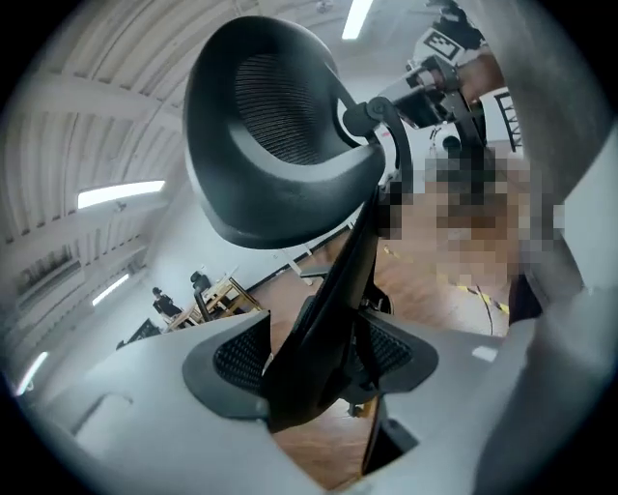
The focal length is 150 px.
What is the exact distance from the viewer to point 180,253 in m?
2.773

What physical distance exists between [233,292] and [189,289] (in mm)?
1414

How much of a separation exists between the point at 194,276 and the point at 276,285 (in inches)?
87.78

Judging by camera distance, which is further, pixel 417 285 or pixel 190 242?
pixel 190 242

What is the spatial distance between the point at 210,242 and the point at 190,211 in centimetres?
76.0

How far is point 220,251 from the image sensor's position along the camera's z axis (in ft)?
9.123

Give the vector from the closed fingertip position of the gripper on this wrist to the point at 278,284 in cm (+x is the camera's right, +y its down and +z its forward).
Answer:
(-57.6, 69.3, 243.5)

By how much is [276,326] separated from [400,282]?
1412 mm

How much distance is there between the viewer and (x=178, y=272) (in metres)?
2.970

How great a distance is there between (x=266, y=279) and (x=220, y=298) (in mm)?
1428

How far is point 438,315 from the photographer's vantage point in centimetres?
66.2

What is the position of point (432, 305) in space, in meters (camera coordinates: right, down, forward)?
(0.792, 0.401, 0.744)

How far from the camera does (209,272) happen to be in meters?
2.970

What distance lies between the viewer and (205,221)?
99.38 inches

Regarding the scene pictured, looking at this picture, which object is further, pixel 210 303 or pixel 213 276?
pixel 213 276

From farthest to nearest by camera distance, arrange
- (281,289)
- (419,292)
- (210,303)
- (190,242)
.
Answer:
1. (190,242)
2. (281,289)
3. (210,303)
4. (419,292)

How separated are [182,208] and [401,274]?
3.740 m

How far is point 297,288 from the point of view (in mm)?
2037

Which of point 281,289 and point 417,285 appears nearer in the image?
point 417,285

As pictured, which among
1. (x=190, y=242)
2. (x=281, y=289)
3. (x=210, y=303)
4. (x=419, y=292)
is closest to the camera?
(x=419, y=292)

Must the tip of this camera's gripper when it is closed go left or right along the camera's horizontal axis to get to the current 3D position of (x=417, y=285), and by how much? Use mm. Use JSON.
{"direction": "right", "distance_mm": 801}

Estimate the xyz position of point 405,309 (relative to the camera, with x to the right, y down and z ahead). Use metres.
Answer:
(0.658, 0.462, 0.858)

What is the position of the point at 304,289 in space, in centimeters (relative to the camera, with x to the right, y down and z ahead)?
(-7.3, 62.0, 190.5)

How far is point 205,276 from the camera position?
3.019 metres

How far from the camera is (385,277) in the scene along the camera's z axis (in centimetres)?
121.4

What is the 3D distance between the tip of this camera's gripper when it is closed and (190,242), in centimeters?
366.4
